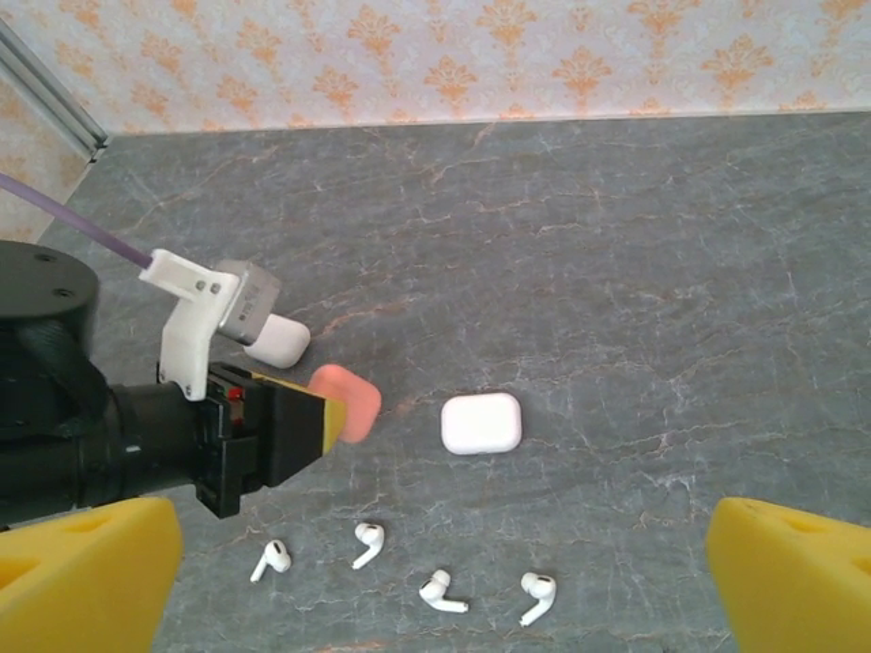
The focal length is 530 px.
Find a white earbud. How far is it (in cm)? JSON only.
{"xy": [433, 591], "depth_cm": 34.9}
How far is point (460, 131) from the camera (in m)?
0.60
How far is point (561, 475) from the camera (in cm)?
37.8
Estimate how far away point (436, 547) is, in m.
0.37
